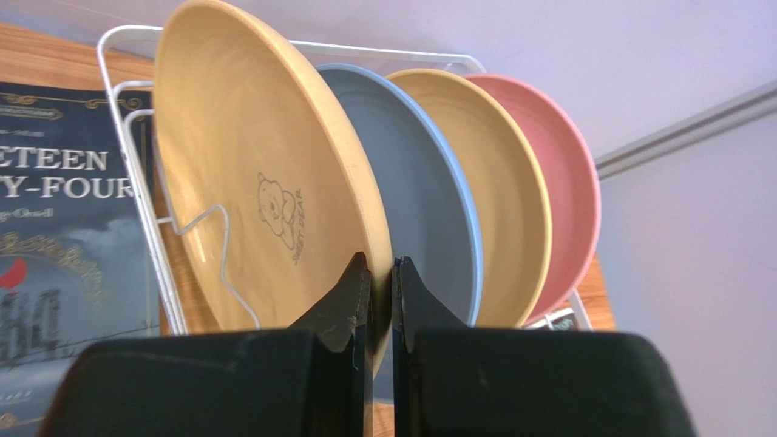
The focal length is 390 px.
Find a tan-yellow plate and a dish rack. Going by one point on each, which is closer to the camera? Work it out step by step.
Tan-yellow plate: at (481, 131), depth ≈ 22.8 cm
Dish rack: at (125, 34), depth ≈ 27.9 cm
Compare the depths: 22.8 < 27.9
Answer: tan-yellow plate
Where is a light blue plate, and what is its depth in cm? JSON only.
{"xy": [416, 169], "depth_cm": 16.9}
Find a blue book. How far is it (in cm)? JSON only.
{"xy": [79, 292], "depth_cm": 22.8}
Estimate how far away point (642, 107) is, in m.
0.495
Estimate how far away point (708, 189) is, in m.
0.534
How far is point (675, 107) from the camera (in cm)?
50.4
